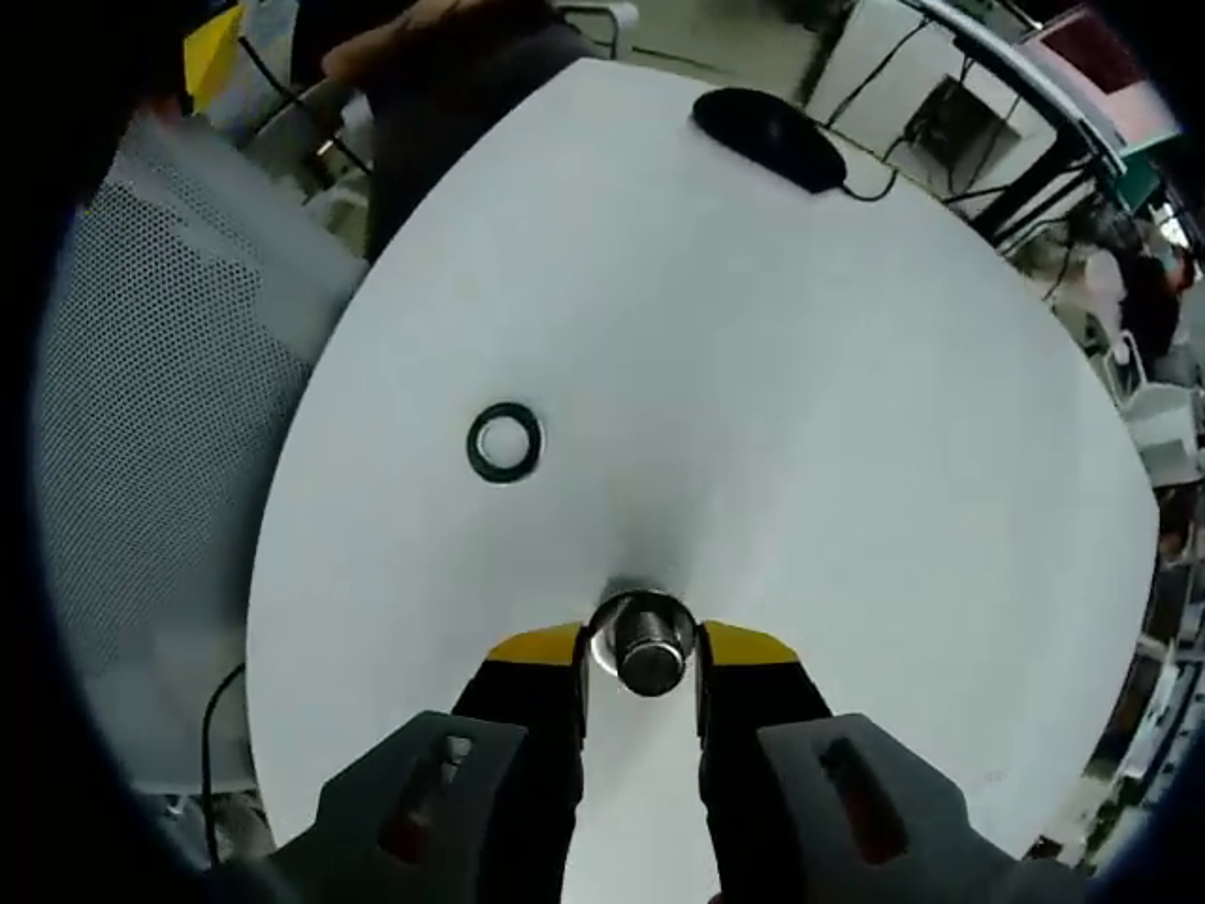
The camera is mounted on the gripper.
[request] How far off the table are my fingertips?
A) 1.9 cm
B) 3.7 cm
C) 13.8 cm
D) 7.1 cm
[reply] B
